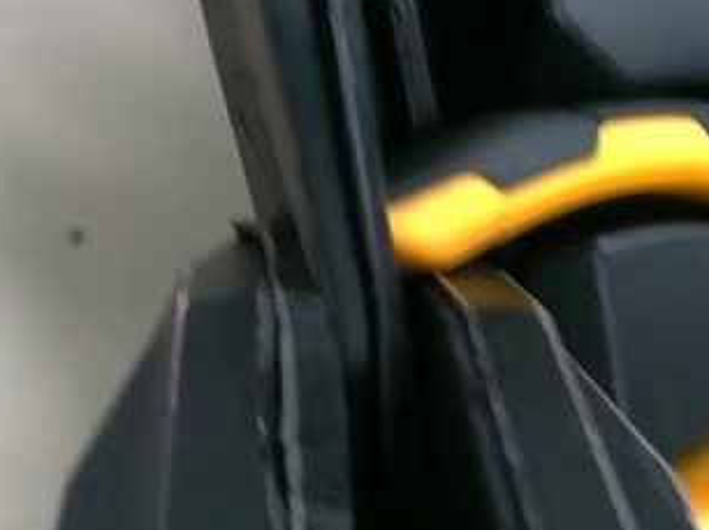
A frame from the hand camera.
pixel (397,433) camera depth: 2.9 inches
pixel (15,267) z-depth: 4.9 inches
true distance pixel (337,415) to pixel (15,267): 3.0 inches
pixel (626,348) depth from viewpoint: 3.5 inches
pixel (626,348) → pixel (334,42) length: 1.6 inches
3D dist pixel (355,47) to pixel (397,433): 1.2 inches
